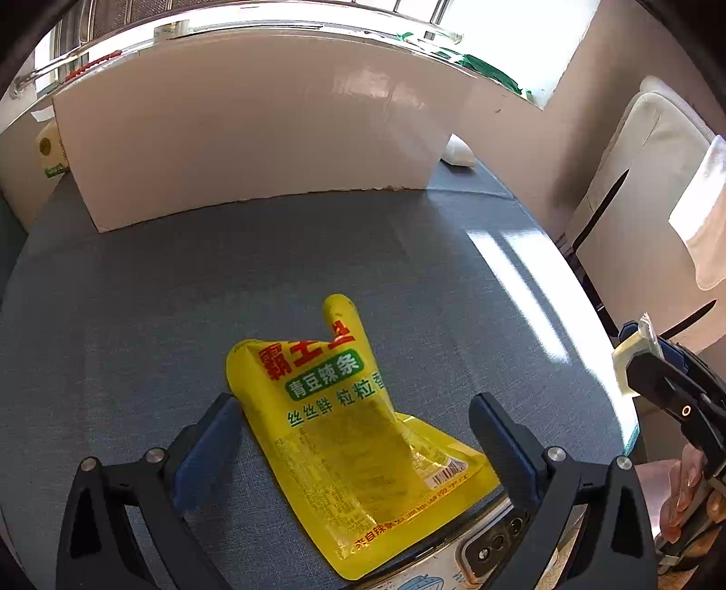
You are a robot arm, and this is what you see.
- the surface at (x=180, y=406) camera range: 11 cm
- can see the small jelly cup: No
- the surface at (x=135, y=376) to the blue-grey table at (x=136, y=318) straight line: 3 cm
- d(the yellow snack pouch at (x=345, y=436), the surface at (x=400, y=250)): 13 cm
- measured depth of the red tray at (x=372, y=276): No red tray in this image
